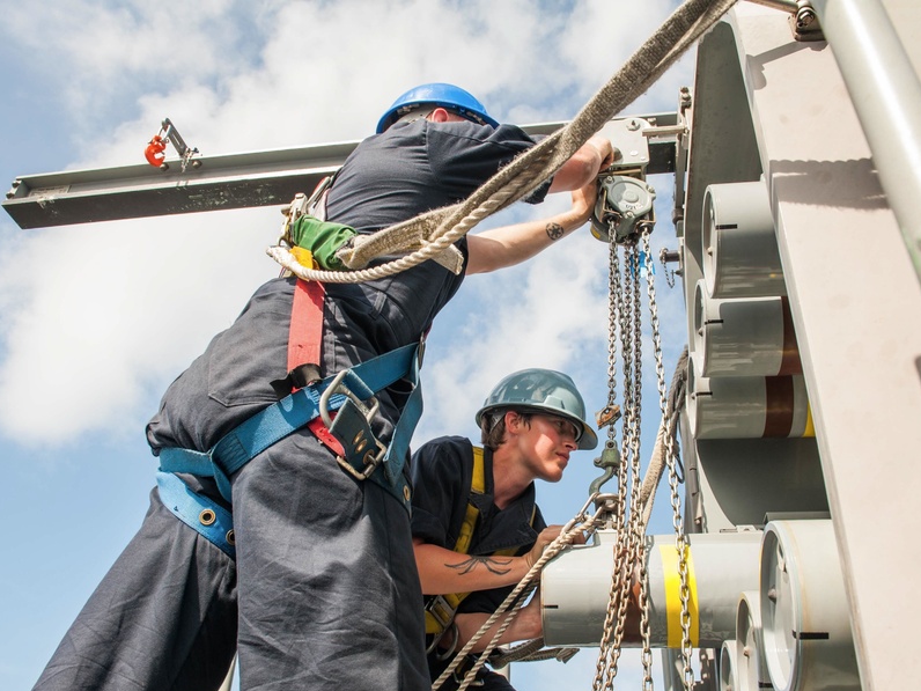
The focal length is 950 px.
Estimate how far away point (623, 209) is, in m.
3.295
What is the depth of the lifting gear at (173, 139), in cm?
464.8
